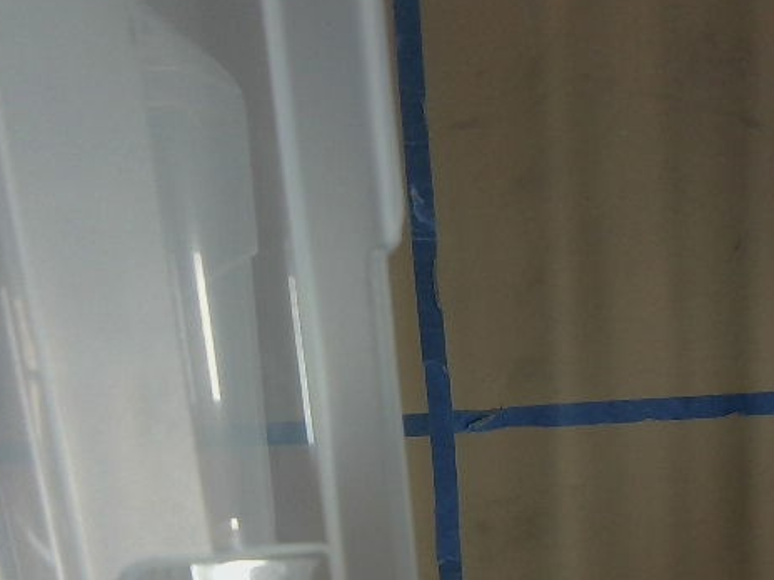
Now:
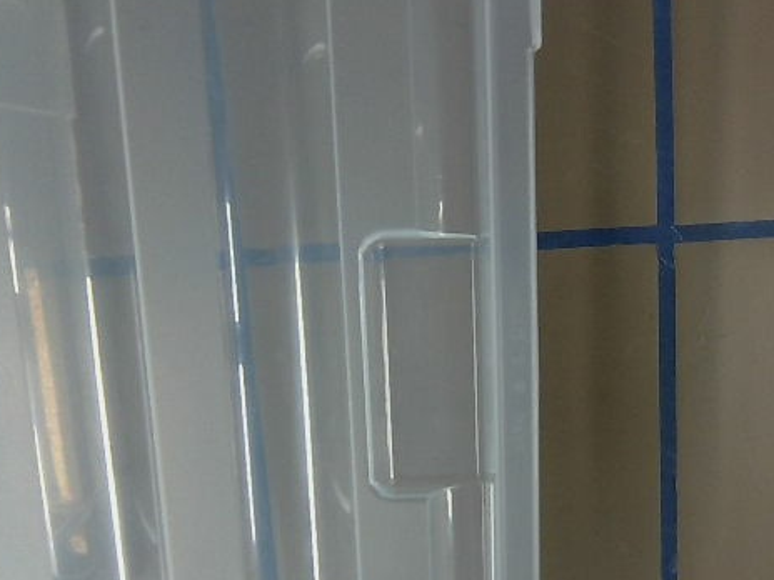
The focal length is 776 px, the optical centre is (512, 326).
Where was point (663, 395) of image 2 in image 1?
out of view
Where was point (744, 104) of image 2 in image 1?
out of view
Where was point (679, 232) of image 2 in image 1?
out of view
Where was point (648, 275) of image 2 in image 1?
out of view
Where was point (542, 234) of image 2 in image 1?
out of view
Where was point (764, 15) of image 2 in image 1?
out of view
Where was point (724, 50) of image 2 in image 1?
out of view
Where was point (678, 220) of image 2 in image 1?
out of view
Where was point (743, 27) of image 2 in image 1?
out of view
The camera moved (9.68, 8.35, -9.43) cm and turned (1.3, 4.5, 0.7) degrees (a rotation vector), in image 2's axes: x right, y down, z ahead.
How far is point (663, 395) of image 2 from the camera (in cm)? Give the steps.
Same point in image 1: out of view, so can't triangulate
Estimated depth ≈ 45.3 cm
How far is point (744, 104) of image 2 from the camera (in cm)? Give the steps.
Same point in image 1: out of view, so can't triangulate
Estimated depth ≈ 42.7 cm
